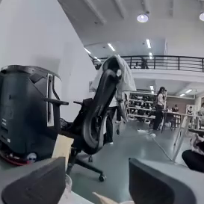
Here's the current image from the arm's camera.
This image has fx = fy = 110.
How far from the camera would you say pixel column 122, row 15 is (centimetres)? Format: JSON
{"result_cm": 520.2}
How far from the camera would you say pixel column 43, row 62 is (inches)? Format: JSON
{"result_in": 92.8}
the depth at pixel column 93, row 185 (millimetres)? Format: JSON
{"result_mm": 808}
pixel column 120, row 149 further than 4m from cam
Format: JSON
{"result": false}
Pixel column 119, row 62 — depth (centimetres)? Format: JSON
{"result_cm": 91.0}
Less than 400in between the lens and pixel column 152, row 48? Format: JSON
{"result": true}
